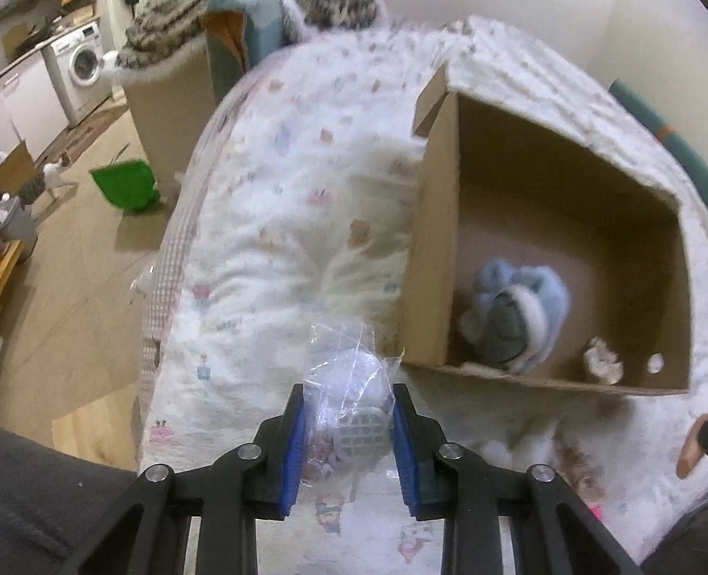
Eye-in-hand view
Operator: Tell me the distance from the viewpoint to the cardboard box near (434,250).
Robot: It's roughly 7.0 inches from the lens.
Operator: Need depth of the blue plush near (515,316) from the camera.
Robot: Looks like 6.6 inches.
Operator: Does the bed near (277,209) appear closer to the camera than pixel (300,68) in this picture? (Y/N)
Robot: Y
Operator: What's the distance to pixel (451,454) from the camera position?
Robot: 2.9 inches or so.
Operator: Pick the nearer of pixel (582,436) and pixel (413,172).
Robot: Pixel (582,436), by the look of it.
